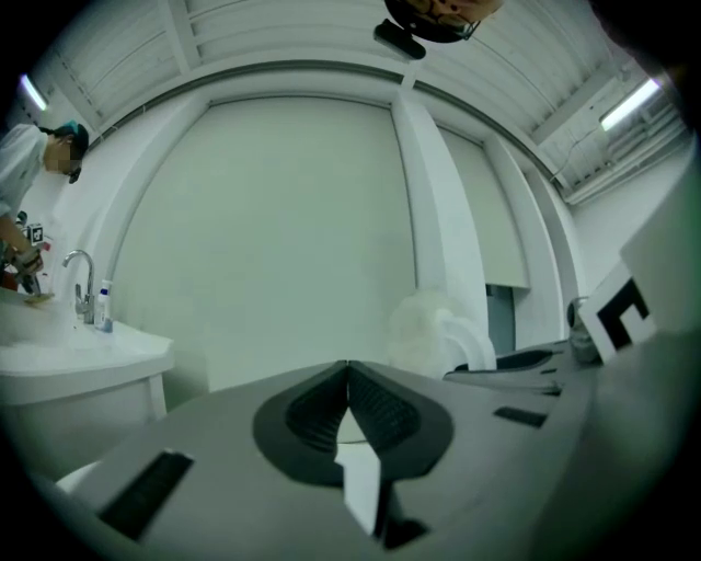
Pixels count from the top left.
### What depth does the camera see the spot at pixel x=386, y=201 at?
It's 26.5 inches away.

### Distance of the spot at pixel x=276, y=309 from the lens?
Around 18.8 inches.

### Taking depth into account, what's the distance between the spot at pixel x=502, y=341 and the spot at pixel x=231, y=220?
approx 70.8 inches

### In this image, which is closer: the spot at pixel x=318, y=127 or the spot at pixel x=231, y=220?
The spot at pixel x=231, y=220 is closer.

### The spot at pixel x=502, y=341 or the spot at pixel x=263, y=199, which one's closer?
The nearer one is the spot at pixel x=263, y=199.

